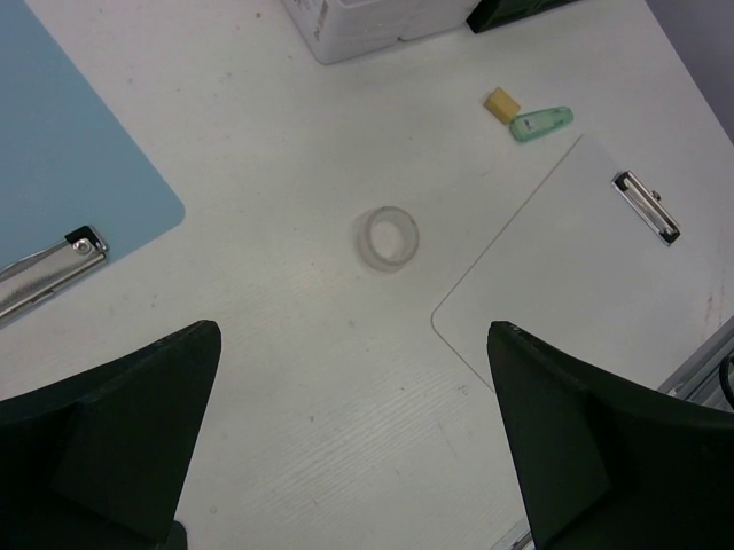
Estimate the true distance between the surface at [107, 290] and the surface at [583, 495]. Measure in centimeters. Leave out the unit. 31.2
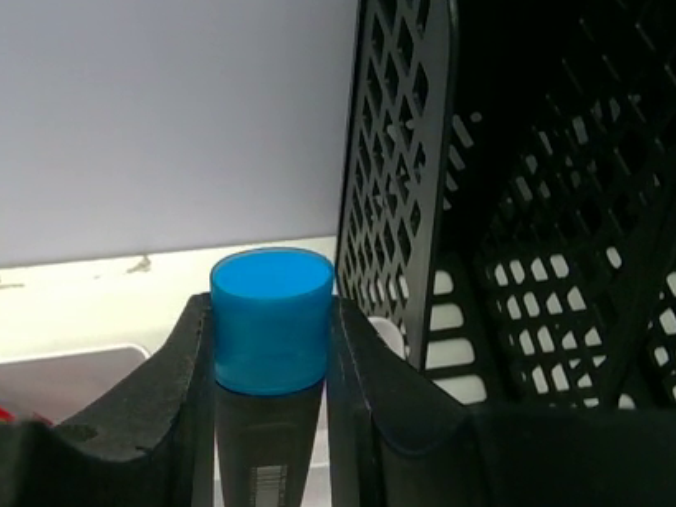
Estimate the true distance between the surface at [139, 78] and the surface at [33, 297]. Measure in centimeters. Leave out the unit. 18.6
